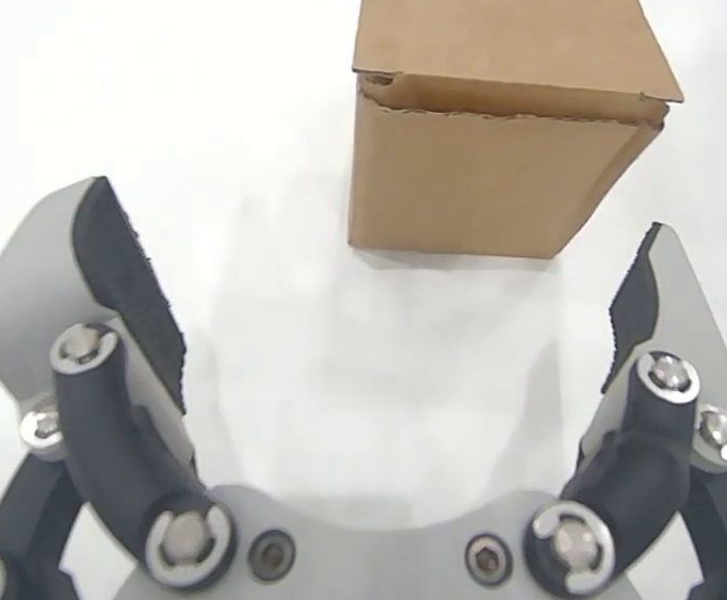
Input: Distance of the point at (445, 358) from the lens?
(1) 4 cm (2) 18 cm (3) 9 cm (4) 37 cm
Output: 2
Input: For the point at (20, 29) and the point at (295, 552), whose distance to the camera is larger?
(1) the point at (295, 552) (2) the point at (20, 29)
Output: 2
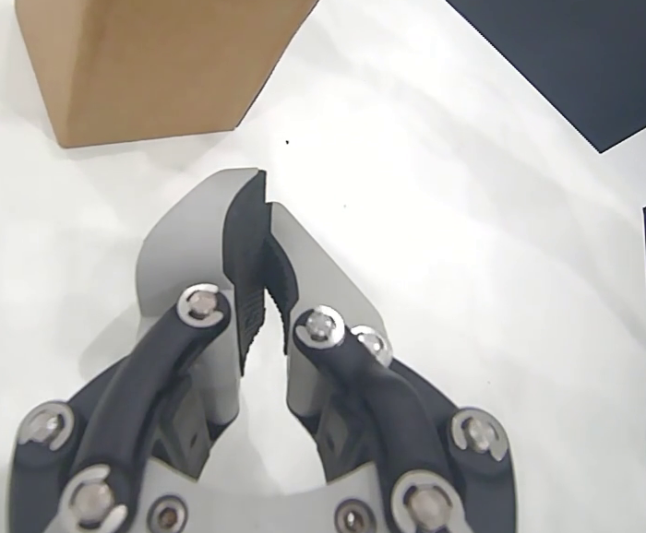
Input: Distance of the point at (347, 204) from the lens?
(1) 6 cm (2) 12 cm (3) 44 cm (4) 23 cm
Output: 4
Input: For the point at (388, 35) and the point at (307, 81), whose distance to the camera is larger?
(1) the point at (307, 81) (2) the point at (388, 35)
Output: 2
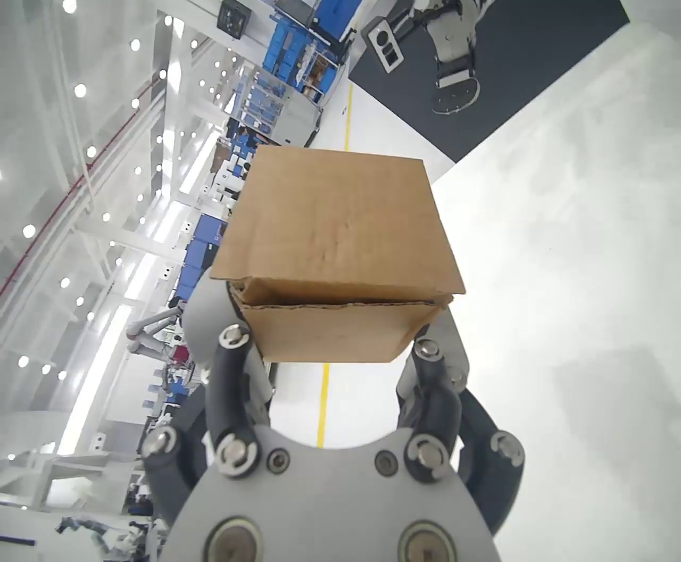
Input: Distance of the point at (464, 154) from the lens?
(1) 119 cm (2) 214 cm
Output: 1
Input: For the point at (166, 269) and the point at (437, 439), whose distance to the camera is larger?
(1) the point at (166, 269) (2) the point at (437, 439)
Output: 1
